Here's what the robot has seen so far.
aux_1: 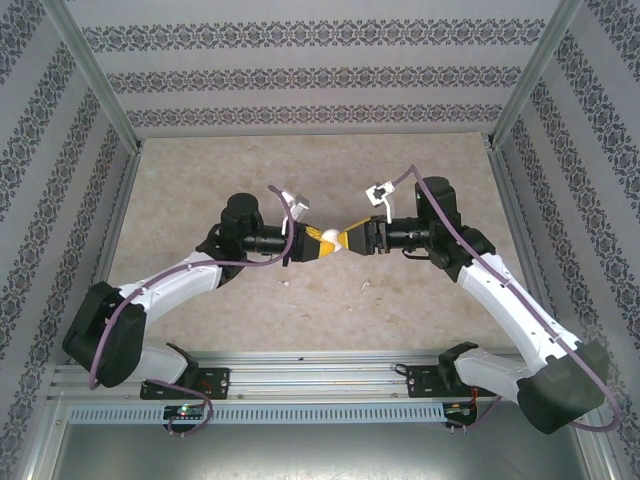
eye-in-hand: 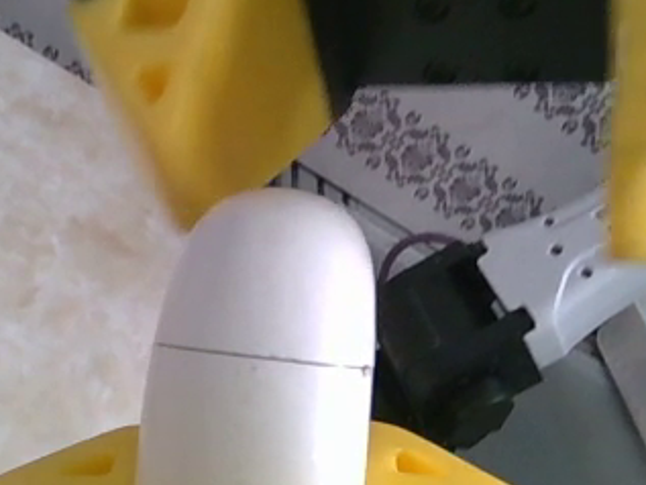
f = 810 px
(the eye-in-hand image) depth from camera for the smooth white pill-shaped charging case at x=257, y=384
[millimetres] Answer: 66
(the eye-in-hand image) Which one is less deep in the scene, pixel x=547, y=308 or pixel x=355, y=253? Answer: pixel x=355, y=253
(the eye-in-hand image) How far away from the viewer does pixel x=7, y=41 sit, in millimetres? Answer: 577
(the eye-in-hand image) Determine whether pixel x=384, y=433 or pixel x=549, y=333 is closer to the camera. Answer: pixel x=384, y=433
